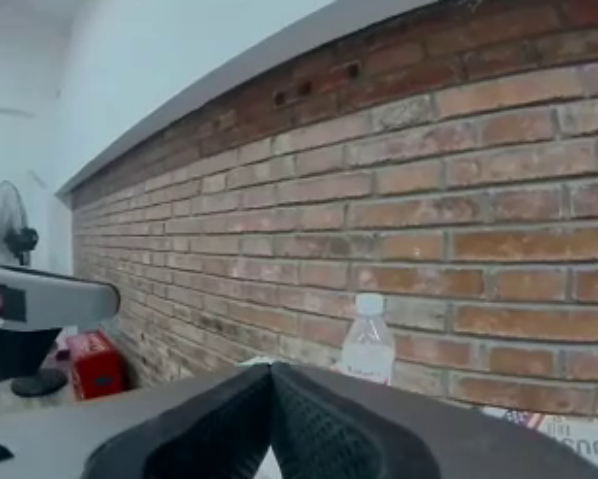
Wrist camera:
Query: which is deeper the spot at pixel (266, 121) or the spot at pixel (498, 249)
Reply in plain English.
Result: The spot at pixel (266, 121) is more distant.
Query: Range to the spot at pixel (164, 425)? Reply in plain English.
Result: Depth: 6.7 cm.
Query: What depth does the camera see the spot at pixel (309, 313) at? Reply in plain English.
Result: 62.8 cm.
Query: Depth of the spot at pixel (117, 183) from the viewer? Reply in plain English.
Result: It's 132.4 cm away.
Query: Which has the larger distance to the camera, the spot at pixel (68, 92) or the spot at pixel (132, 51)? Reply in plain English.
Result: That's the spot at pixel (68, 92).
